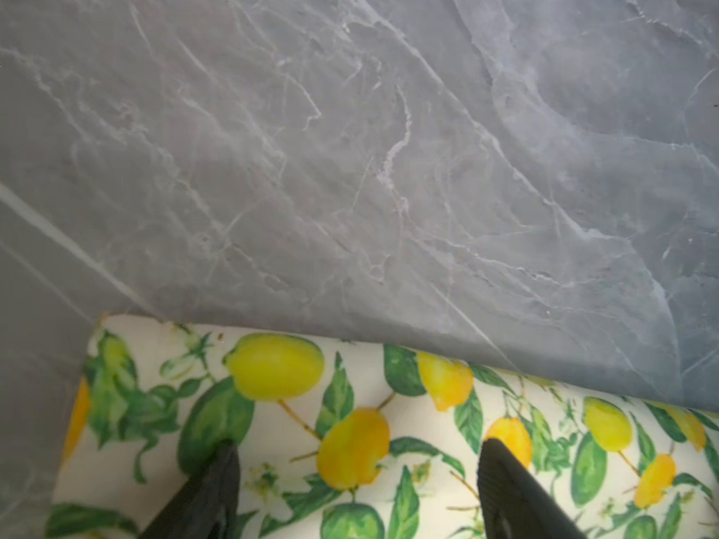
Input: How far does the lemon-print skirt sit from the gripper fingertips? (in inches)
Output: 0.5
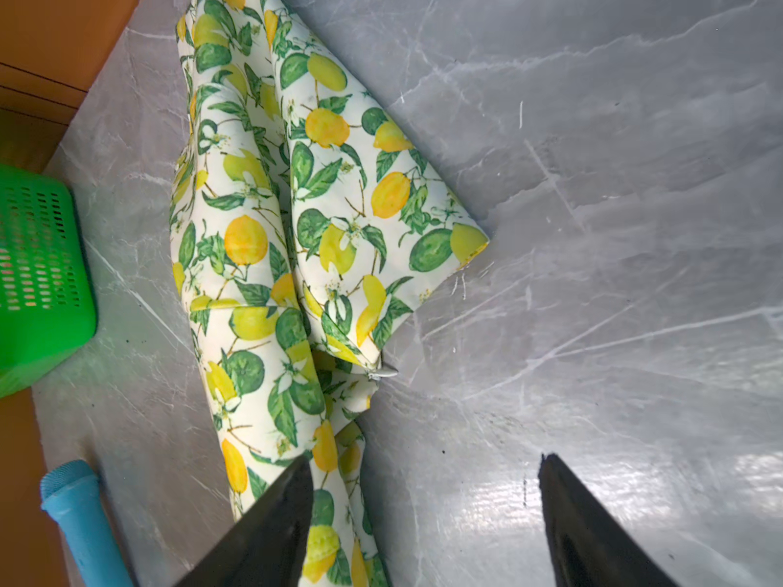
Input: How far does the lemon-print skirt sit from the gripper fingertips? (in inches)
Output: 4.9
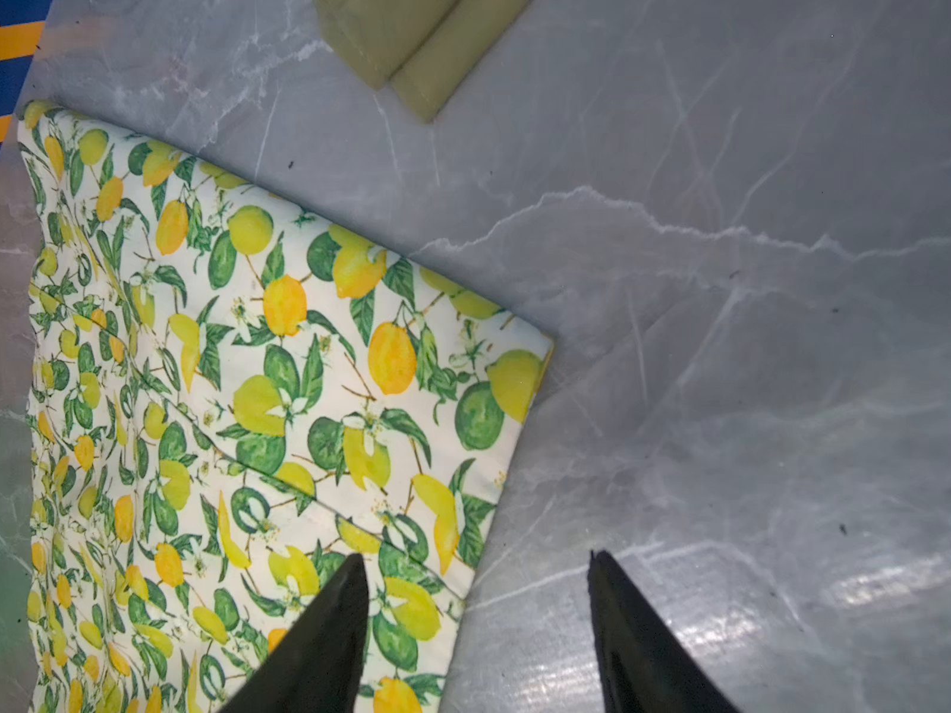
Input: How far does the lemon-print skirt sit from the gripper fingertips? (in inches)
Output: 4.5
